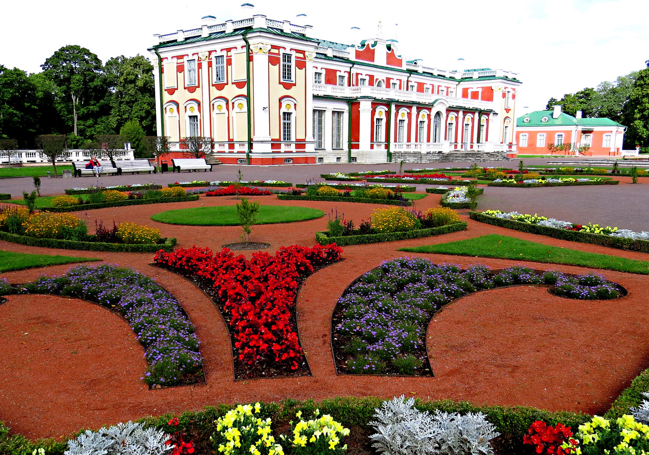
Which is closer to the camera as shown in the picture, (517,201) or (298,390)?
(298,390)

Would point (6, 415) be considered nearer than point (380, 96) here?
Yes

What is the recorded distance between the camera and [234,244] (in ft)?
35.1

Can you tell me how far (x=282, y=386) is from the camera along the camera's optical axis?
4823 millimetres

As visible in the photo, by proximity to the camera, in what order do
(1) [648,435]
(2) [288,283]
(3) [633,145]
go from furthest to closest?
(3) [633,145], (2) [288,283], (1) [648,435]

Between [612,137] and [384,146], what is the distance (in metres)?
36.1

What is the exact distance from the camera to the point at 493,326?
20.8ft

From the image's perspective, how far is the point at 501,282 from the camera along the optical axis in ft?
26.5

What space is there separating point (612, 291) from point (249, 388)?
5623mm

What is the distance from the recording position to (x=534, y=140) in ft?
220

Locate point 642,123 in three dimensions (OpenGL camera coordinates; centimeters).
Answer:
(3937, 1289, -6402)

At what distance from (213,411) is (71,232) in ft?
27.8

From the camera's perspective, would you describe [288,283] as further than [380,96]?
No

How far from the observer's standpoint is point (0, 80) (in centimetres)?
4470

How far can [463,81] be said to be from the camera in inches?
2387

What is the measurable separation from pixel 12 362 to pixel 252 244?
19.2 feet

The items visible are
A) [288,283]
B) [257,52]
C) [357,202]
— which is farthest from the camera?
[257,52]

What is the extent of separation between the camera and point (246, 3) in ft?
125

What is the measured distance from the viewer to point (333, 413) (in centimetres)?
398

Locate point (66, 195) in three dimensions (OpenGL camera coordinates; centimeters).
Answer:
(-804, 99, -1576)

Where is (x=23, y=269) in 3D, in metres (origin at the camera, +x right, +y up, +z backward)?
(-5.24, -0.73, -8.74)

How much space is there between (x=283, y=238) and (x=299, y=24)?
32.7m

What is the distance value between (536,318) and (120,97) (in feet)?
168
